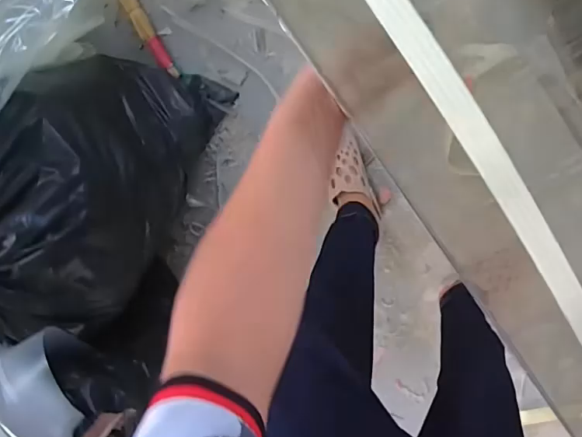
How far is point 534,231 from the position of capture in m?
0.326

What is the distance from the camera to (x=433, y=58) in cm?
30.7

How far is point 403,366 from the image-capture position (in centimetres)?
127.8

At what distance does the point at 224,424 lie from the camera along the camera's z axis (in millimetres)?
259

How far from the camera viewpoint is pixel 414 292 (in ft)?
3.911

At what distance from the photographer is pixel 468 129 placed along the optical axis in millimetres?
318

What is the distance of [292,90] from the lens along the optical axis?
397mm

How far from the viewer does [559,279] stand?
1.093 ft

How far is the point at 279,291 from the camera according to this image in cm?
34.2

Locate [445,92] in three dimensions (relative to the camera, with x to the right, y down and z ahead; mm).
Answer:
(104, -89, 314)

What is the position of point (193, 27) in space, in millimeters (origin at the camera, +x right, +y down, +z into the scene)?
(-266, -463, 1112)

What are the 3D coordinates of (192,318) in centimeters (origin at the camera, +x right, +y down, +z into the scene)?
(-6.9, 6.5, 31.7)
